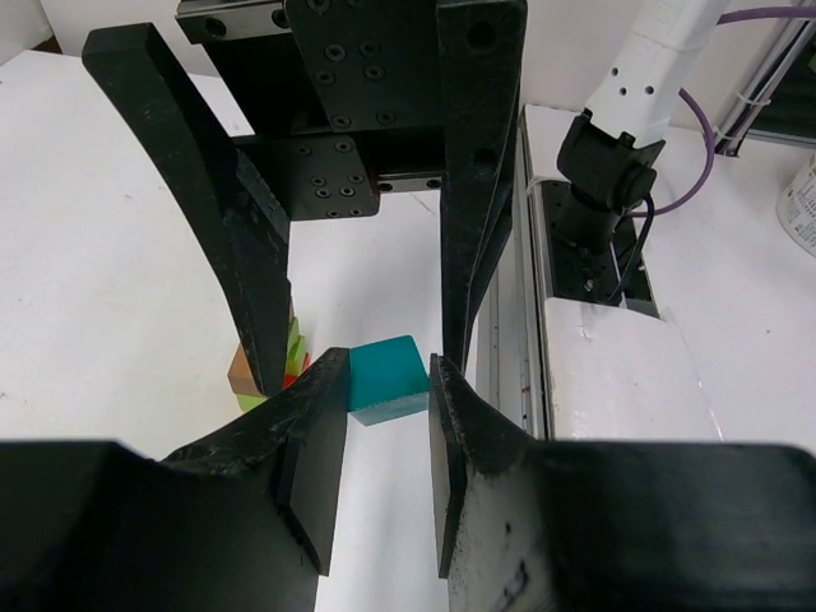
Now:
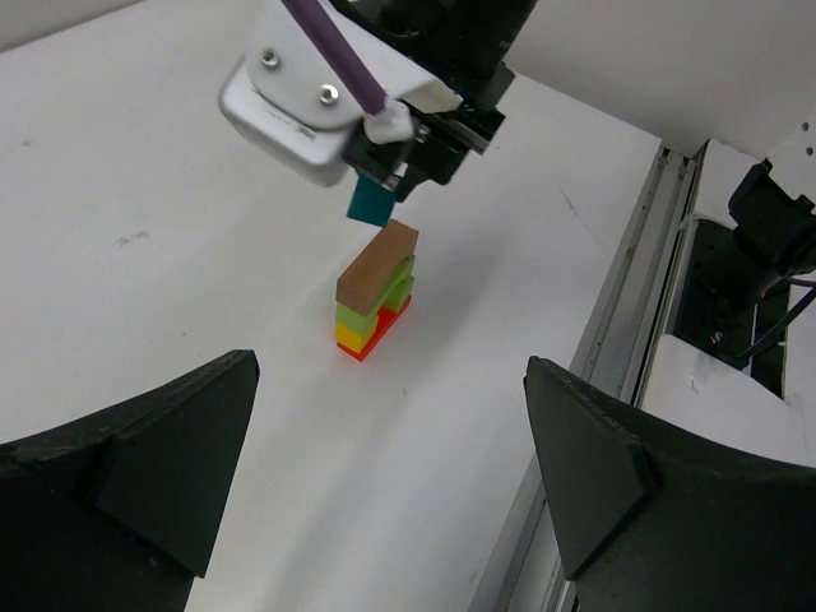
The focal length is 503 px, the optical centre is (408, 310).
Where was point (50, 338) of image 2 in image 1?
out of view
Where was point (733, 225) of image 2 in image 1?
[567, 179]
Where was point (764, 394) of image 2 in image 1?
[642, 319]
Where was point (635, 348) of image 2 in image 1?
[527, 319]
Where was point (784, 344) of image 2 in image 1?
[644, 268]
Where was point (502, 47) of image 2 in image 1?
moved
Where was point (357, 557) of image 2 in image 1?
out of view
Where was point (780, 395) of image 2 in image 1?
[656, 315]
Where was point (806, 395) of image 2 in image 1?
[676, 306]
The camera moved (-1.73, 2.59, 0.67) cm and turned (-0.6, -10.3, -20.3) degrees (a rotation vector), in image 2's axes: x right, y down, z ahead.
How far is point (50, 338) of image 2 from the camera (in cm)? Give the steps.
In image 1: out of view, so can't triangulate
Estimated depth ≈ 36.9 cm
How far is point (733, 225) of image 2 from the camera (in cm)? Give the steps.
In image 1: (567, 179)
Lens distortion: small
Corrected for the turn = (567, 179) rotated by (0.6, 10.3, 20.3) degrees = (714, 248)
Disparity in y = 248 - 225 = 23 px
Pixels from centre = 248 - 310 = -62 px
Depth = (focal length * move down - pixels from centre * move ahead) / disparity = (503 * 2.59 - (-62) * 0.67) / 23 = (1302.77 - (-41.54)) / 23 = 1344.31 / 23 = 58.4 cm
